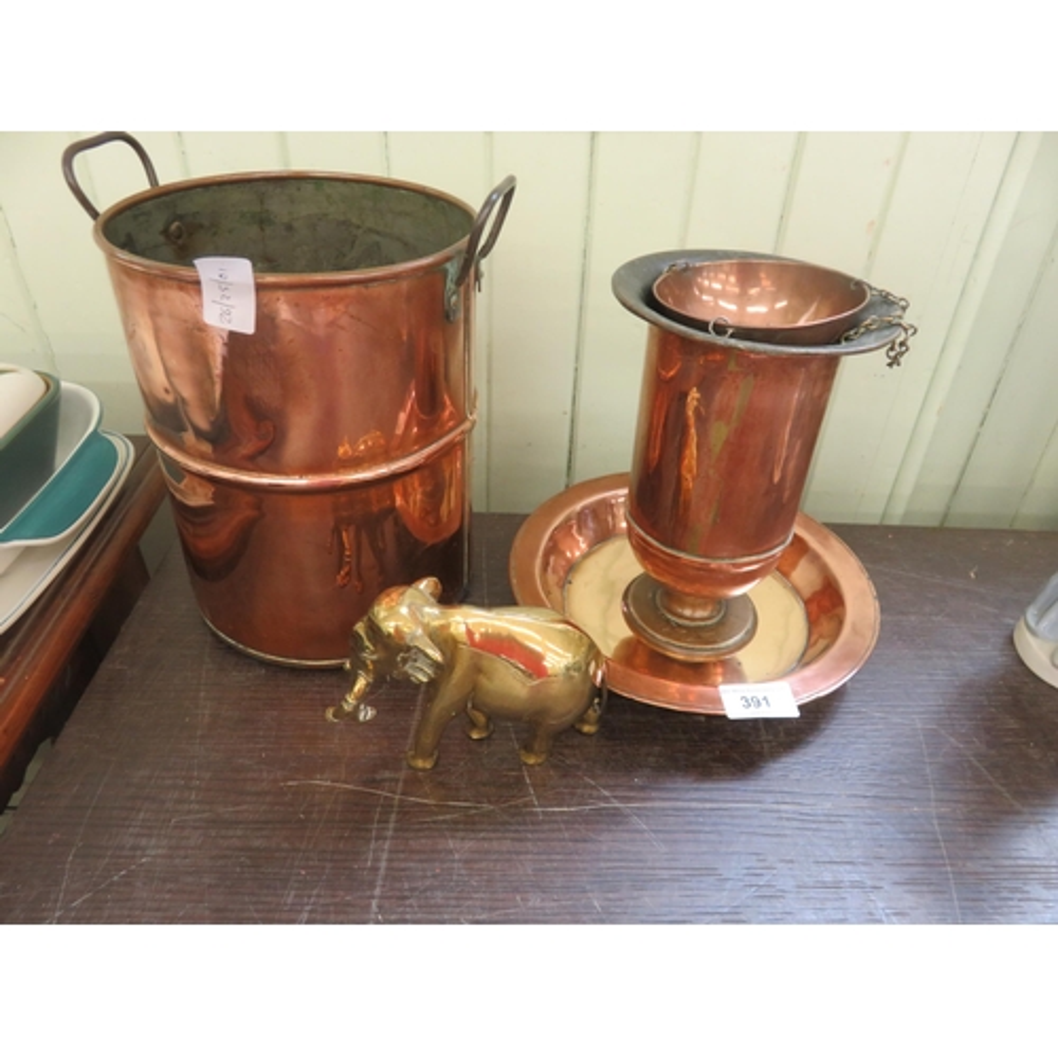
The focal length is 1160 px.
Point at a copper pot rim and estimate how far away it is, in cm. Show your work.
Pixel: (278, 276)
Endpoints: (96, 229), (468, 233)
Apparent size = √((468 - 96)² + (233 - 229)²) = 372 px
Real size ≈ 23.9 cm
Distance = focal length · real size / apparent size = 1160 · 23.9 / 372 = 74.5 cm
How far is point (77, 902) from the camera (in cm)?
75.6
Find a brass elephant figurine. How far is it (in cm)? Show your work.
Pixel: (477, 667)
Endpoints: (352, 644), (604, 690)
Apparent size = √((604 - 352)² + (690 - 644)²) = 256 px
Real size ≈ 17.0 cm
Distance = focal length · real size / apparent size = 1160 · 17.0 / 256 = 77.0 cm
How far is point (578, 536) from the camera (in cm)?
103.0
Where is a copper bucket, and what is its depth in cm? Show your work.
Pixel: (305, 388)
Endpoints: (276, 176), (339, 663)
Apparent size = √((339 - 276)² + (663 - 176)²) = 491 px
Real size ≈ 34.6 cm
Distance = focal length · real size / apparent size = 1160 · 34.6 / 491 = 81.7 cm
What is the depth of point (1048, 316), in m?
1.09
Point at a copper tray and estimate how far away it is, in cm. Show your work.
Pixel: (790, 606)
Endpoints: (511, 559), (870, 648)
Apparent size = √((870 - 511)² + (648 - 559)²) = 370 px
Real size ≈ 30.8 cm
Distance = focal length · real size / apparent size = 1160 · 30.8 / 370 = 96.6 cm
